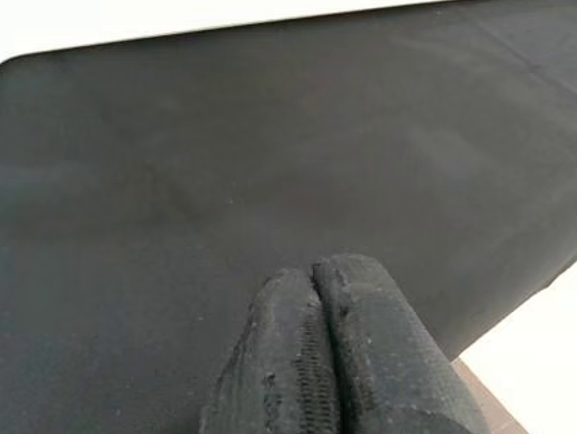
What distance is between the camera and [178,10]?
0.758ft

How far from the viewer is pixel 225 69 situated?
0.239 metres

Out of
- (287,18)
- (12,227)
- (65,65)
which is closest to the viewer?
(12,227)

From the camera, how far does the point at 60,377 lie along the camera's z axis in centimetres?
13.8

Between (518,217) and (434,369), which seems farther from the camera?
(518,217)

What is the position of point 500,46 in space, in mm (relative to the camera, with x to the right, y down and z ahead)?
(115, -92, 304)

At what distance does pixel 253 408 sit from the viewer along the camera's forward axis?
55mm

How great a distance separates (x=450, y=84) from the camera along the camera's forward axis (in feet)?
0.796

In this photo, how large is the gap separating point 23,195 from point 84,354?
0.057m

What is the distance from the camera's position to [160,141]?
7.92 inches

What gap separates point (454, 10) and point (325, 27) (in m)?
0.120

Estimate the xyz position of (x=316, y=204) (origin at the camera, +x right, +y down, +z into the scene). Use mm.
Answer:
(10, -4, 210)

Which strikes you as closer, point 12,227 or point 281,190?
point 12,227

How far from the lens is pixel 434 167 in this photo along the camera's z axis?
212 mm

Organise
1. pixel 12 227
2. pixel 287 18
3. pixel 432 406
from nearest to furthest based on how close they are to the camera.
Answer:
pixel 432 406 → pixel 12 227 → pixel 287 18

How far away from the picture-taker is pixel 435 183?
206 millimetres

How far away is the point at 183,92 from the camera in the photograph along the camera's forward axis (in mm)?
221

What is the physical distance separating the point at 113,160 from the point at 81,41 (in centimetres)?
5.4

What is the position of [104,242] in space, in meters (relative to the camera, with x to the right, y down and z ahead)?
(-0.057, 0.008, 0.168)

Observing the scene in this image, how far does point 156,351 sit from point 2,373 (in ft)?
0.126

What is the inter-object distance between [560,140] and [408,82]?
0.078m

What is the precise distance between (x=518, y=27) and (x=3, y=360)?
304 millimetres
